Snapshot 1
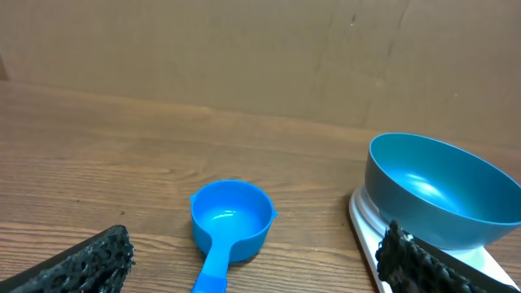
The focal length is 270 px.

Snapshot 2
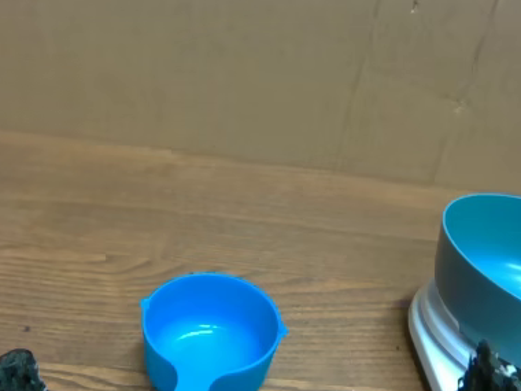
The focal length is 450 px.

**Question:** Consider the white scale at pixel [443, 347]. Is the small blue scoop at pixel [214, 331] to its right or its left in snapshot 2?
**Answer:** left

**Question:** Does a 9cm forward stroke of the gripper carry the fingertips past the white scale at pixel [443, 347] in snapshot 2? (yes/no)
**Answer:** no

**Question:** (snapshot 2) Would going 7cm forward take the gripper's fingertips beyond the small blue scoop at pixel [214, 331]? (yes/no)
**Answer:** no

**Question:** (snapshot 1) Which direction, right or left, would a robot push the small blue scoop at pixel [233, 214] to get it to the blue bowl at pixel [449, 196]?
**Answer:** right

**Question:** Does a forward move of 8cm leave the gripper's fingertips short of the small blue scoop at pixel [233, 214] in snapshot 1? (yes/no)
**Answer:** yes

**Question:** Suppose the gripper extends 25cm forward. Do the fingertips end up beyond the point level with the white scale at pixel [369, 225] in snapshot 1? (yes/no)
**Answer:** yes

